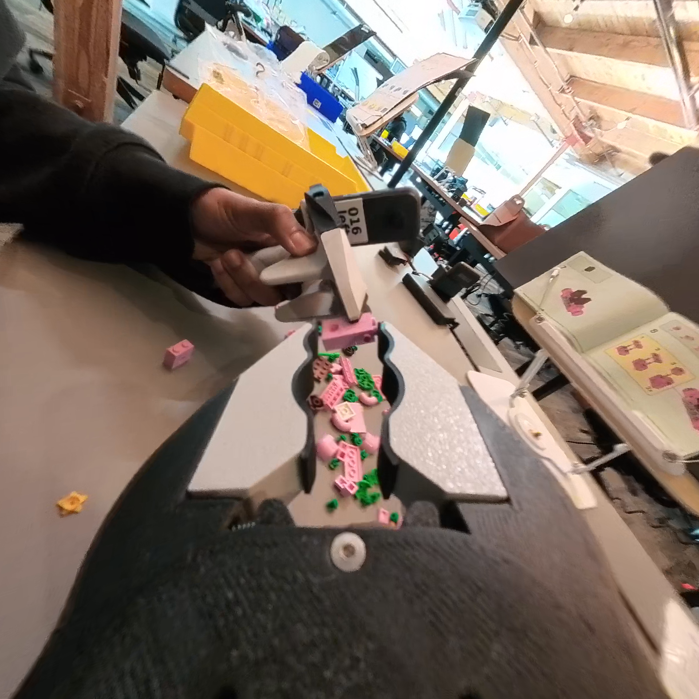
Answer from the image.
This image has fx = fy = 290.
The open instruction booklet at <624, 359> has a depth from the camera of 33.6 cm.
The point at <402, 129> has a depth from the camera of 428.5 cm.
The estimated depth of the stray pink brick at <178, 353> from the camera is 20.7 cm.
